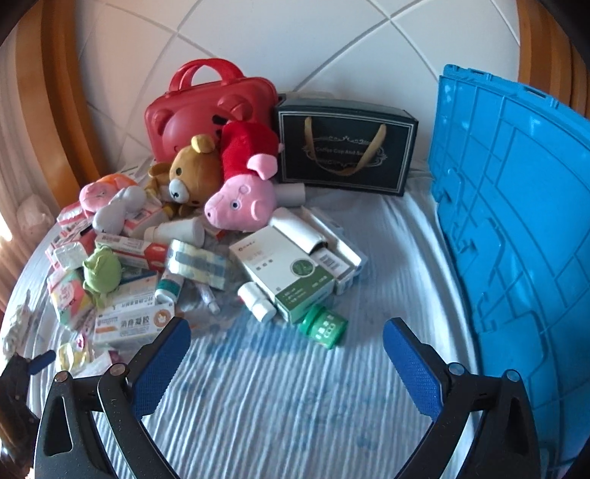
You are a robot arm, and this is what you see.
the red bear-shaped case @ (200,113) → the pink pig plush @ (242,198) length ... 20.9 cm
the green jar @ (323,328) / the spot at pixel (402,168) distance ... 36.5 cm
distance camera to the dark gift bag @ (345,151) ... 43.2 cm
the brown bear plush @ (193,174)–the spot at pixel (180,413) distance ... 35.8 cm
